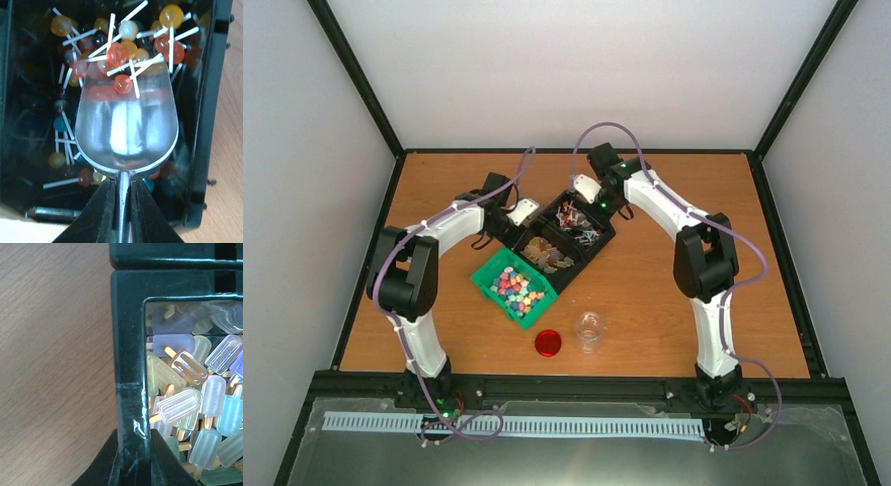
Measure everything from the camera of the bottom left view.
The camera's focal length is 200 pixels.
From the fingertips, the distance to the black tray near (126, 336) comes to 5.7 centimeters.
